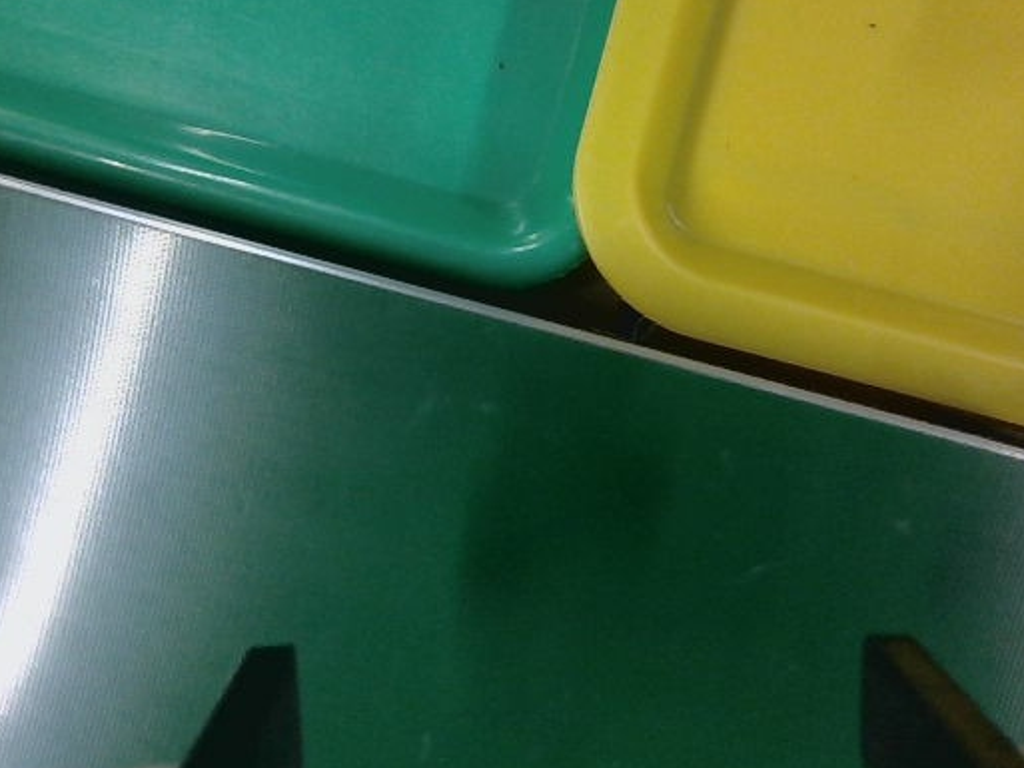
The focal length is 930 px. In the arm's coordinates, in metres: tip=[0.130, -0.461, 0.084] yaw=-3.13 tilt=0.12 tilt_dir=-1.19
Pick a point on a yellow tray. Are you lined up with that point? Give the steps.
Yellow tray: at (857, 166)
Going straight down, the gripper lands at: (571, 625)
Error right in the image ≈ 0.076 m
Error up in the image ≈ 0.096 m
Image right, in the arm's axes = (cos(yaw), sin(yaw)) = (cos(-3.13), sin(-3.13)) = (-1.000, -0.012)
Image up, in the arm's axes = (-sin(yaw), cos(yaw)) = (0.012, -1.000)
Move = error right × image right + error up × image up = 0.076 × (-1.000, -0.012) + 0.096 × (0.012, -1.000) = (-0.075, -0.097) m
Goal = tip + move = (0.130, -0.461) + (-0.075, -0.097) = (0.055, -0.558) m
Length of the move = √((-0.075)² + (-0.097)²) = 0.123 m
Lined up (within 0.02 m)? 0.123 ≥ 0.02, so no
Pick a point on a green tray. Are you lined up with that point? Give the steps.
Green tray: at (330, 46)
Going straight down, the gripper lands at: (571, 625)
Error right in the image ≈ -0.058 m
Error up in the image ≈ 0.132 m
Image right, in the arm's axes = (cos(yaw), sin(yaw)) = (cos(-3.13), sin(-3.13)) = (-1.000, -0.012)
Image up, in the arm's axes = (-sin(yaw), cos(yaw)) = (0.012, -1.000)
Move = error right × image right + error up × image up = -0.058 × (-1.000, -0.012) + 0.132 × (0.012, -1.000) = (0.060, -0.131) m
Goal = tip + move = (0.130, -0.461) + (0.060, -0.131) = (0.190, -0.592) m
Length of the move = √(0.060² + (-0.131)²) = 0.144 m
Lined up (within 0.02 m)? 0.144 ≥ 0.02, so no
